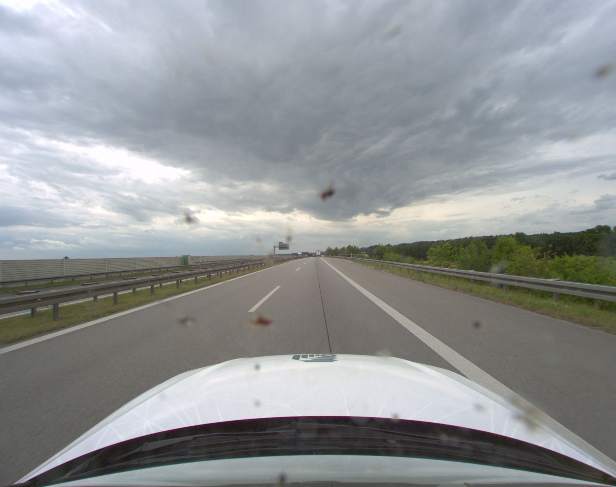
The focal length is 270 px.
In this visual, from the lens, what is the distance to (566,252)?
1164cm

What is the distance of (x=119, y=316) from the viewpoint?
7.16m

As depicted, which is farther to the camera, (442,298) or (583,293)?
(442,298)

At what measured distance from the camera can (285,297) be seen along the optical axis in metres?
9.52

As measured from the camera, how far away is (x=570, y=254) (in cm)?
1149

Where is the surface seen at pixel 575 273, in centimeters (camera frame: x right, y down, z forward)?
(942, 103, 941)

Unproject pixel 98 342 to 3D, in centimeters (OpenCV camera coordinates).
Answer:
(-382, 179, 494)

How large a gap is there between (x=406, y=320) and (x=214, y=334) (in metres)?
4.07

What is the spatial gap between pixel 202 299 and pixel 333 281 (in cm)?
713

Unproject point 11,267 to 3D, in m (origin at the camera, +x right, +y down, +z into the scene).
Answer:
(-22.93, 1.83, 21.18)

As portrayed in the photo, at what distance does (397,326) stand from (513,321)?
2480 millimetres

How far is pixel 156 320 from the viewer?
6.55 metres

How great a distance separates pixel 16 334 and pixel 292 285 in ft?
30.2

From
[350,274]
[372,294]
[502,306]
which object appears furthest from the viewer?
[350,274]

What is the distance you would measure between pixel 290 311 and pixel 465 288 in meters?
7.12

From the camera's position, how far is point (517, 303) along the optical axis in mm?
7402

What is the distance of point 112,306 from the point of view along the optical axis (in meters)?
8.49

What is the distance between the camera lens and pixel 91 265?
94.0ft

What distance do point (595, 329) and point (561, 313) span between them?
1.05 meters

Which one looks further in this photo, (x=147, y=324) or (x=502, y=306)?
(x=502, y=306)

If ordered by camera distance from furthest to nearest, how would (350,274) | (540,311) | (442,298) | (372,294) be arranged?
(350,274) → (372,294) → (442,298) → (540,311)

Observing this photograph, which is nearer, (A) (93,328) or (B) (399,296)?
(A) (93,328)

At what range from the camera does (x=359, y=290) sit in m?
11.0
